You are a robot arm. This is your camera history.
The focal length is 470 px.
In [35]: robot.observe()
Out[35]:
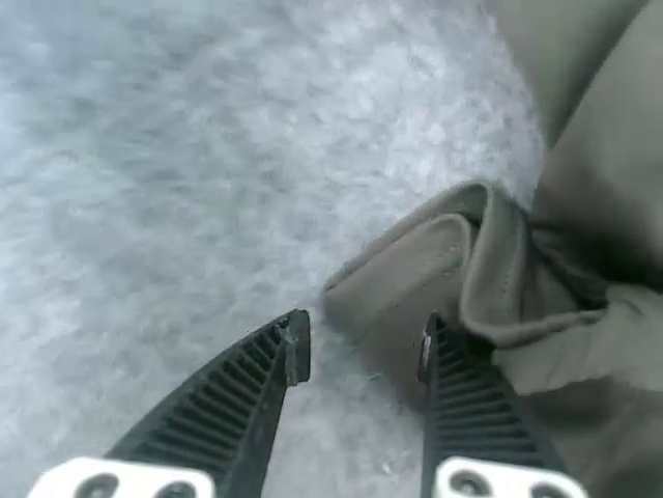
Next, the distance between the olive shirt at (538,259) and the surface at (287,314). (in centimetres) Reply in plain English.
Measured in 3D, the distance from the olive shirt at (538,259) to the surface at (287,314) is 7.3 centimetres.
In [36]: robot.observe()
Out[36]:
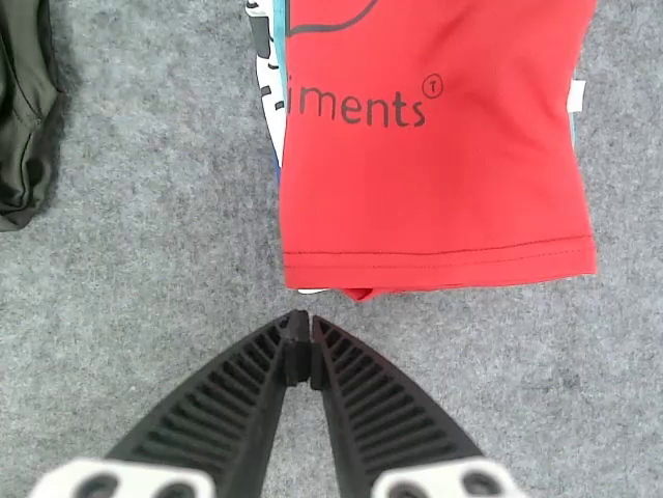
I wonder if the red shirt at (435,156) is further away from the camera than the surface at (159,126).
No.
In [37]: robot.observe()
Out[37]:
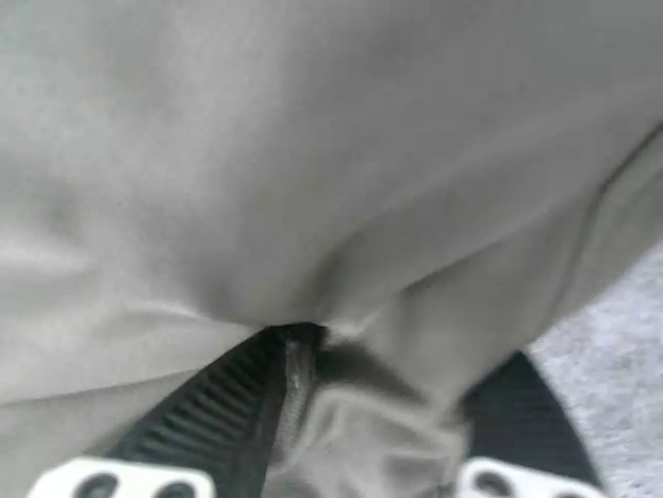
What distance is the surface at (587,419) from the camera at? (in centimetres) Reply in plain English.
The camera is separated from the surface at (587,419) by 14.1 centimetres.
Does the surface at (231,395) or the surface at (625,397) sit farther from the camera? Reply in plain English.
Looking at the surface at (231,395) and the surface at (625,397), the one further back is the surface at (625,397).
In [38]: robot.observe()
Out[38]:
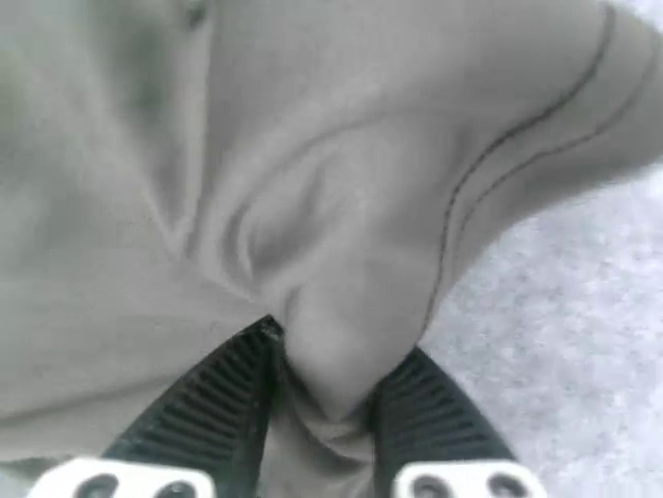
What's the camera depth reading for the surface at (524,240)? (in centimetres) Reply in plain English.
The surface at (524,240) sits 16.9 centimetres from the camera.
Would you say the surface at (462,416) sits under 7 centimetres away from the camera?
No.
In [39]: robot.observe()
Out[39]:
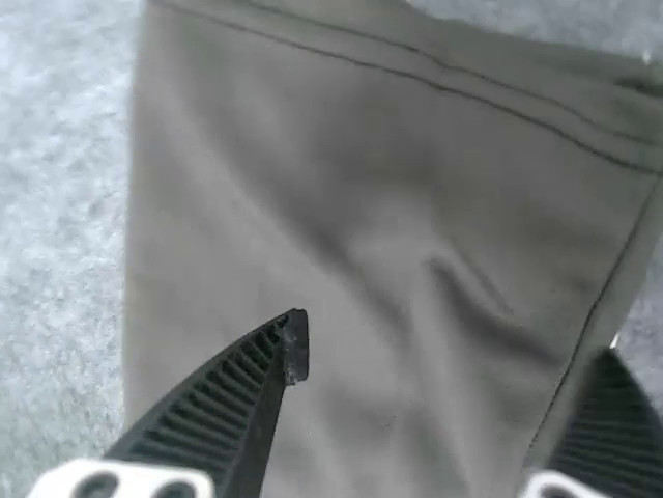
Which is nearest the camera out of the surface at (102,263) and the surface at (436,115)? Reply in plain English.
Of the surface at (102,263) and the surface at (436,115), the one in front from the camera's view is the surface at (436,115).
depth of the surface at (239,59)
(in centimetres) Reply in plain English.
In this image, the depth of the surface at (239,59) is roughly 15.1 centimetres.
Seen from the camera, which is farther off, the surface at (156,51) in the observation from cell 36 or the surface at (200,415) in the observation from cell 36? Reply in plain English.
Between the surface at (200,415) in the observation from cell 36 and the surface at (156,51) in the observation from cell 36, the one that lies farther from the camera is the surface at (156,51) in the observation from cell 36.
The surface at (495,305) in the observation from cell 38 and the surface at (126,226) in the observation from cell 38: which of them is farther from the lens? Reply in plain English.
Measured from the camera, the farther of the surface at (495,305) in the observation from cell 38 and the surface at (126,226) in the observation from cell 38 is the surface at (495,305) in the observation from cell 38.
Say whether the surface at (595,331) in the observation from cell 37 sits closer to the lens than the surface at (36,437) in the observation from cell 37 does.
Yes.
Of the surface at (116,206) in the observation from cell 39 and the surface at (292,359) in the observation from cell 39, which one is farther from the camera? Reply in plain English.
In terms of distance to the camera, between the surface at (292,359) in the observation from cell 39 and the surface at (116,206) in the observation from cell 39 the larger belongs to the surface at (116,206) in the observation from cell 39.
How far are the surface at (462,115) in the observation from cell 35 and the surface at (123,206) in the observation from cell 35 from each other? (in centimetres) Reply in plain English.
A string stretched from the surface at (462,115) in the observation from cell 35 to the surface at (123,206) in the observation from cell 35 would measure 9.8 centimetres.
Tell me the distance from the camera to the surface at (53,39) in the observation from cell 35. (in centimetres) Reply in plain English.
The scene depth at the surface at (53,39) in the observation from cell 35 is 12.3 centimetres.
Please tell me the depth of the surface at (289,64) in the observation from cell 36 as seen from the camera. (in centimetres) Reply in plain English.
The estimated depth of the surface at (289,64) in the observation from cell 36 from the camera is 20.8 centimetres.
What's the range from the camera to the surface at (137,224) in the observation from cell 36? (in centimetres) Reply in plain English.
The surface at (137,224) in the observation from cell 36 is at a depth of 26.2 centimetres.
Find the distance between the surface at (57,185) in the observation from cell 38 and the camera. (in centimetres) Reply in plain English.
The surface at (57,185) in the observation from cell 38 has a depth from the camera of 12.8 centimetres.
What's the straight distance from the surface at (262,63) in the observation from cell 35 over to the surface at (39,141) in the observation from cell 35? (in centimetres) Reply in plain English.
The distance from the surface at (262,63) in the observation from cell 35 to the surface at (39,141) in the observation from cell 35 is 6.4 centimetres.
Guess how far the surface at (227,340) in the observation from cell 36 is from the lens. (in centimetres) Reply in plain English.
The camera is separated from the surface at (227,340) in the observation from cell 36 by 27.5 centimetres.
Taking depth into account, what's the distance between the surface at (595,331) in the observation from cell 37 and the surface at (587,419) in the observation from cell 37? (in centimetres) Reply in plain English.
Straight-line distance, the surface at (595,331) in the observation from cell 37 to the surface at (587,419) in the observation from cell 37: 4.5 centimetres.
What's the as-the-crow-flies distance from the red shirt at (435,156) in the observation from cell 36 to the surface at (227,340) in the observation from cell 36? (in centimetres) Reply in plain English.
The actual distance between the red shirt at (435,156) in the observation from cell 36 and the surface at (227,340) in the observation from cell 36 is close to 15.8 centimetres.
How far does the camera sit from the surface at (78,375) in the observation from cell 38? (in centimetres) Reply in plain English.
The camera is separated from the surface at (78,375) in the observation from cell 38 by 14.4 centimetres.
